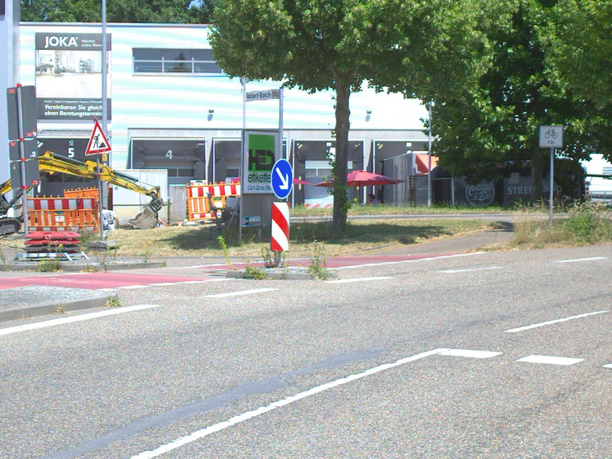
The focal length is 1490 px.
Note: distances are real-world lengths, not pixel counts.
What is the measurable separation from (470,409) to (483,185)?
125ft

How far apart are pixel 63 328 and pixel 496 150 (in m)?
29.9

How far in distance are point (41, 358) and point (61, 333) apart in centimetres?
182

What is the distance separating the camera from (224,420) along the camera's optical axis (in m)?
9.76

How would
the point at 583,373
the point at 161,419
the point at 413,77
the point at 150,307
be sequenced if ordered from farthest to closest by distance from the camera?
the point at 413,77, the point at 150,307, the point at 583,373, the point at 161,419

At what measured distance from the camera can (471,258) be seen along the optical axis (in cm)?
2738

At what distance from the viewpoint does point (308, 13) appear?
3096 cm

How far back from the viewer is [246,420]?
32.2 feet

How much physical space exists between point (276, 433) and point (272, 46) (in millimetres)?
22067

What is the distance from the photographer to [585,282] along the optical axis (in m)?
21.9

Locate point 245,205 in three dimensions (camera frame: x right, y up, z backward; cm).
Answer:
(-153, 61, -3779)

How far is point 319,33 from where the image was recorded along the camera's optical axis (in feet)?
105

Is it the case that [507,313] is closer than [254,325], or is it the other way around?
[254,325]

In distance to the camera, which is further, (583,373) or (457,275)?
(457,275)

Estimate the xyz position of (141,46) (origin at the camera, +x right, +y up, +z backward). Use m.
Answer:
(-7.70, 8.52, -69.63)

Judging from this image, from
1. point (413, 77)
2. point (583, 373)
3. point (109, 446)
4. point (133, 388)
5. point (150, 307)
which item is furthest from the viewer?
point (413, 77)

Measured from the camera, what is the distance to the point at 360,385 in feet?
37.4

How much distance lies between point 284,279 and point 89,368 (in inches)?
377

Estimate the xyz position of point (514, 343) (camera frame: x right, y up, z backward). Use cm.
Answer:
(203, -110, -1456)

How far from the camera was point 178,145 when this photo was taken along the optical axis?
6941 centimetres

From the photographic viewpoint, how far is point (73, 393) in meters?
10.7

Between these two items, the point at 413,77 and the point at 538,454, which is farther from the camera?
the point at 413,77

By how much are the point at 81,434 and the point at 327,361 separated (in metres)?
4.11
